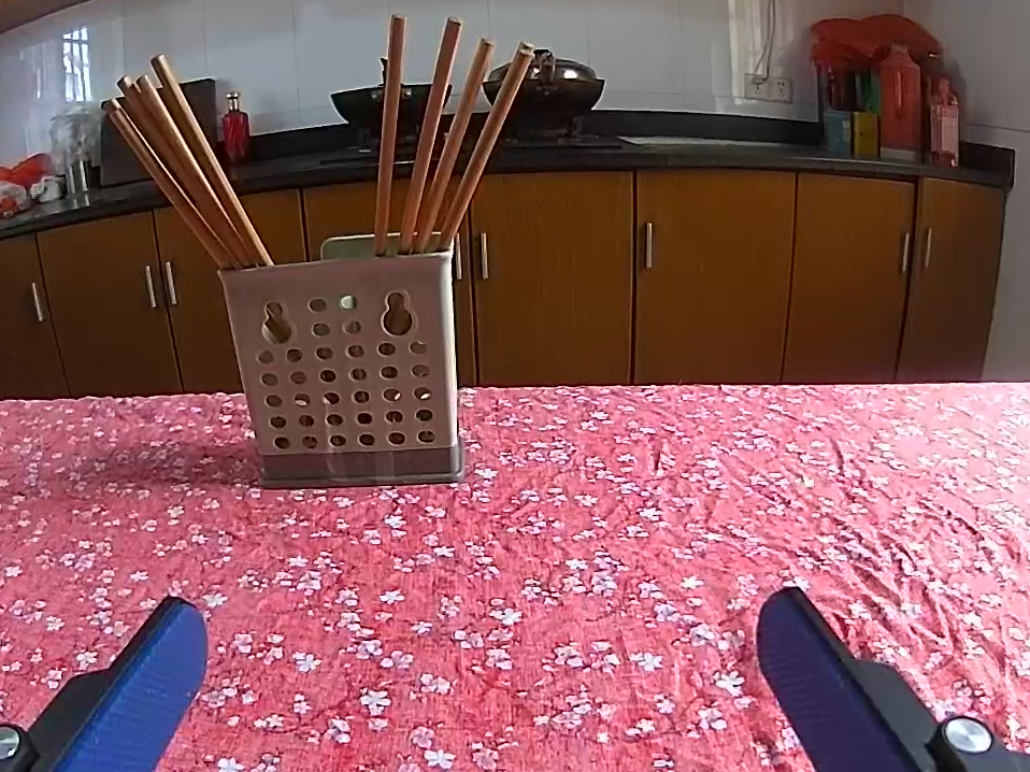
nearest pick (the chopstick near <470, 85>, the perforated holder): chopstick
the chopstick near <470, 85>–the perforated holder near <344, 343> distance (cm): 16.0
